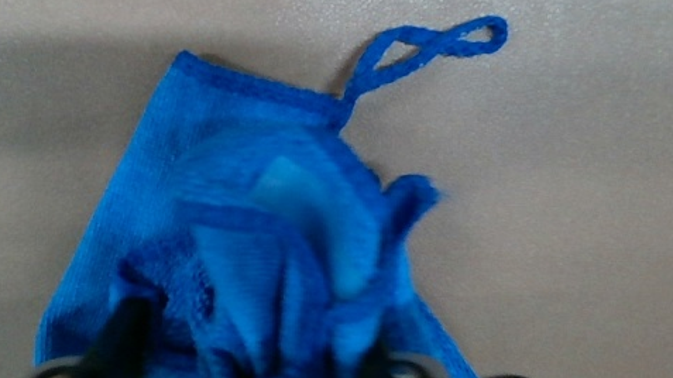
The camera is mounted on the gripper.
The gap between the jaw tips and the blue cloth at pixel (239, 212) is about 0.063m.
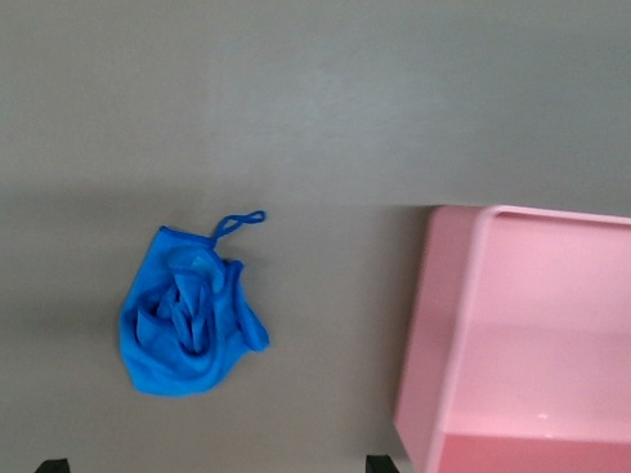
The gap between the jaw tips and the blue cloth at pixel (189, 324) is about 0.255m.
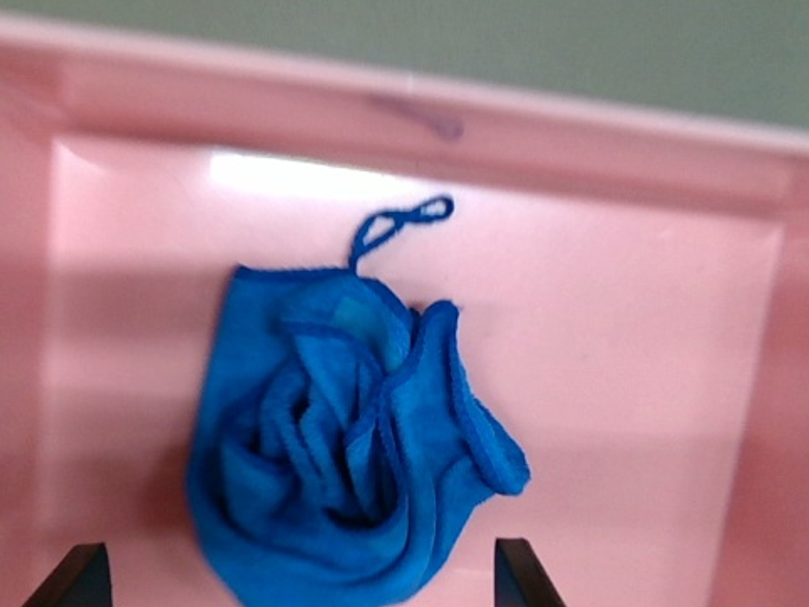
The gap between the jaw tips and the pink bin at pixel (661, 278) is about 0.196m.
